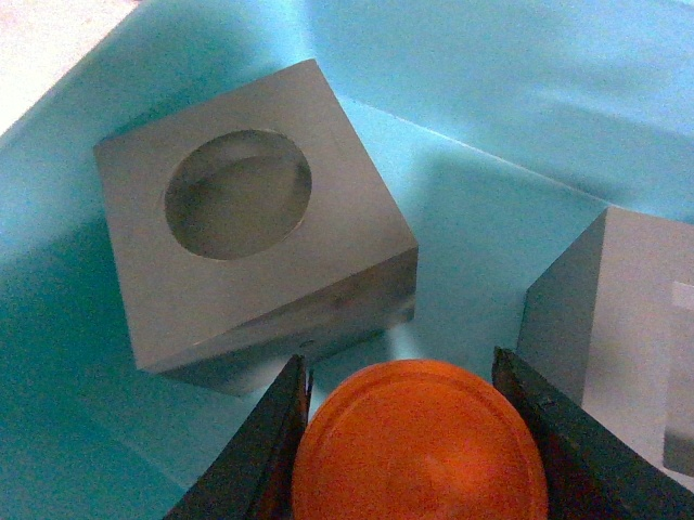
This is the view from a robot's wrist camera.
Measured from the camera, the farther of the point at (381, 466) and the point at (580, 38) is the point at (580, 38).
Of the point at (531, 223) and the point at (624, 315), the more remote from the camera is the point at (531, 223).
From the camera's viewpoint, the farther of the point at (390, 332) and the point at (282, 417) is the point at (390, 332).
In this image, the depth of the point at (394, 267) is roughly 0.129 m.
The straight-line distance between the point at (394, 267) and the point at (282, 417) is 0.064 m.
